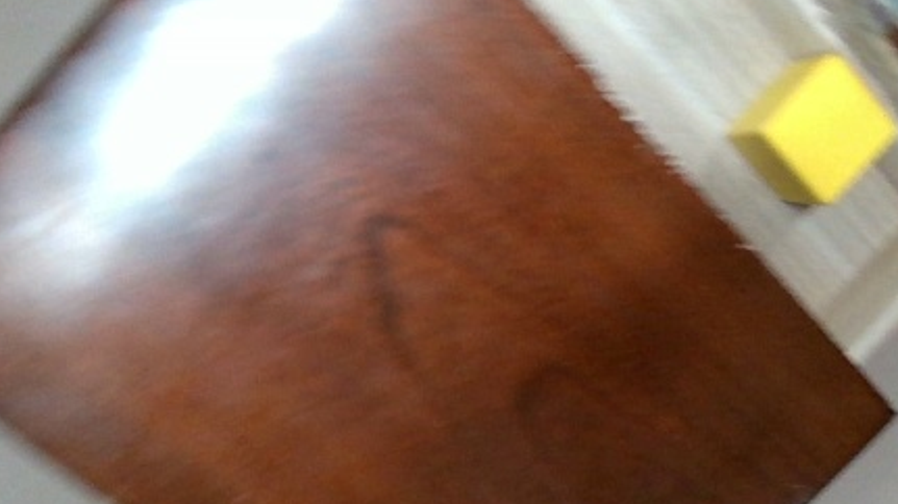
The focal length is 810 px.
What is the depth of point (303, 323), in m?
0.314
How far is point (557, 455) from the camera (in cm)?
34.7
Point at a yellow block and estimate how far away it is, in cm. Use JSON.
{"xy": [817, 128], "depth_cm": 37.1}
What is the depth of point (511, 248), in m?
0.319
